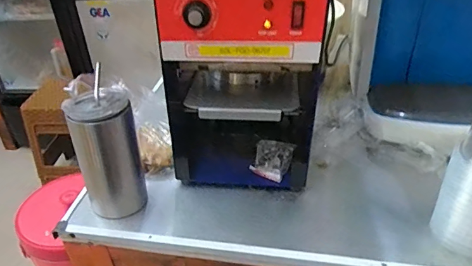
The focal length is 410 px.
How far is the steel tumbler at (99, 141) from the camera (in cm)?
58.8
